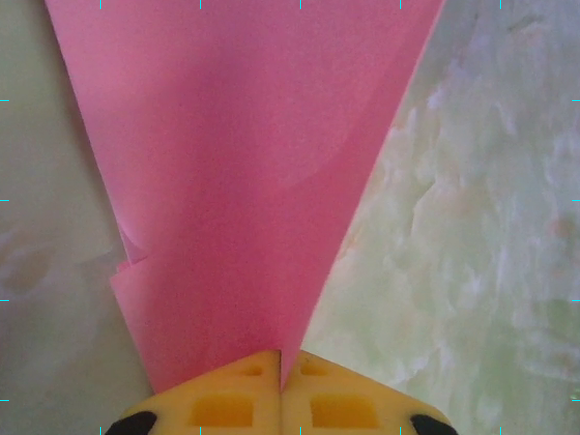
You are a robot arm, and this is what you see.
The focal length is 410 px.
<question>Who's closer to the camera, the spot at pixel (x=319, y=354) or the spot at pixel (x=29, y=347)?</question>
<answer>the spot at pixel (x=29, y=347)</answer>
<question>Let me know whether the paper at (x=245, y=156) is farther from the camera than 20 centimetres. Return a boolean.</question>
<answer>false</answer>
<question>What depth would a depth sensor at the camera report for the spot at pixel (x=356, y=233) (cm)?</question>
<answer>approximately 12.3 centimetres</answer>
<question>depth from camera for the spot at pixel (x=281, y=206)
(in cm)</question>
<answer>approximately 9.7 centimetres</answer>
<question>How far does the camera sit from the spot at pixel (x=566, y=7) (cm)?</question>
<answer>approximately 28.8 centimetres</answer>
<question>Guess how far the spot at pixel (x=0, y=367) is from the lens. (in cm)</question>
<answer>approximately 6.2 centimetres</answer>
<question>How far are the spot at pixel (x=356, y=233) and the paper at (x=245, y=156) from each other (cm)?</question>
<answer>approximately 4.6 centimetres</answer>
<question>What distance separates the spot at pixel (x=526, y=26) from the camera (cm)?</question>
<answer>approximately 23.3 centimetres</answer>
